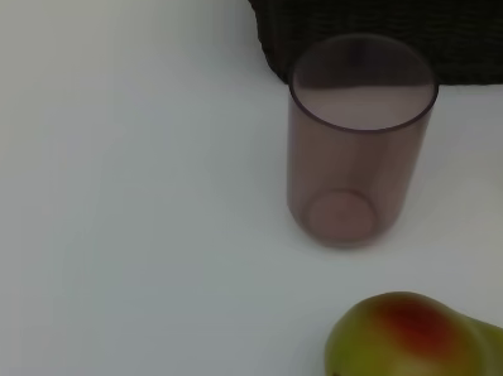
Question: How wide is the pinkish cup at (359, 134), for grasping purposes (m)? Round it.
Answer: 0.06 meters

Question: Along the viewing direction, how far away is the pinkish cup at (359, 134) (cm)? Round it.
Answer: 30 centimeters

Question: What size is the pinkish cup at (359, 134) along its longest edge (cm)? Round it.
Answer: 10 centimeters

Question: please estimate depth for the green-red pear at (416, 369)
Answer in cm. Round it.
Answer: 28 centimeters

